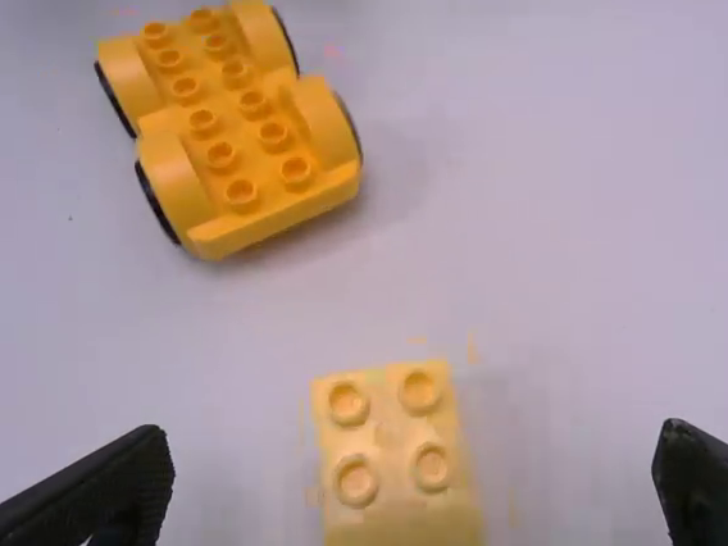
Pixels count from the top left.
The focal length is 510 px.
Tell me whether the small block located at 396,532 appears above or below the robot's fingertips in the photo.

below

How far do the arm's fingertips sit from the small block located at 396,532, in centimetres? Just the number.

1.6

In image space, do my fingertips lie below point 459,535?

no

